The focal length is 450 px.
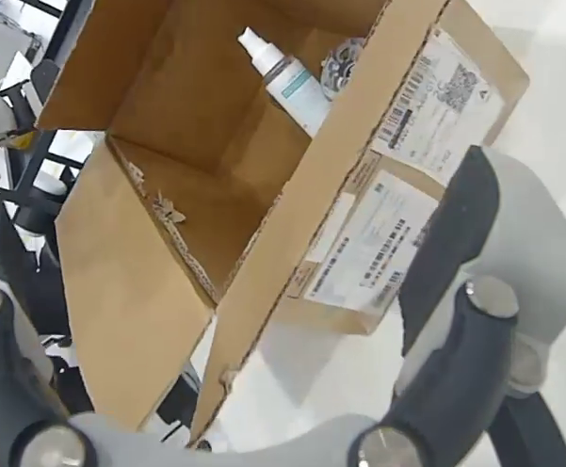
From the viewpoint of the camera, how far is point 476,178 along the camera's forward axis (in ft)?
0.301

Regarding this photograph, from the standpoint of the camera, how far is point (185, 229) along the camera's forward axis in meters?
0.370

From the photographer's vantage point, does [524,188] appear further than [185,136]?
No

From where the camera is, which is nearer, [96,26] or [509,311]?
[509,311]

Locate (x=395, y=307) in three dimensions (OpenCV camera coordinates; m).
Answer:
(0.085, 0.059, 0.383)

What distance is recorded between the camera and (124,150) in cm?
46.2

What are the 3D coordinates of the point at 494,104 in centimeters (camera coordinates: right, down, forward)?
(15.1, -8.8, 32.5)

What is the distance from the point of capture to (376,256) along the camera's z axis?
33.4cm

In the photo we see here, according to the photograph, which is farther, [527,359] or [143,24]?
[143,24]

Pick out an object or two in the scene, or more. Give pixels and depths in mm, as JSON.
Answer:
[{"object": "box", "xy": [165, 79], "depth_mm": 483}]

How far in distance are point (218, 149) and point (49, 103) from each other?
214mm

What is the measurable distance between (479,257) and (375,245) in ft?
0.814

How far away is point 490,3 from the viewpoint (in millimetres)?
362

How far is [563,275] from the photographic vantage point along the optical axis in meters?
0.083

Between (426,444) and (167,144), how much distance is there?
502mm

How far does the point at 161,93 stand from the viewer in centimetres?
48.9

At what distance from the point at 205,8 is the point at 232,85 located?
0.099 meters

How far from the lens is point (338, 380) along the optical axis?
0.411 meters
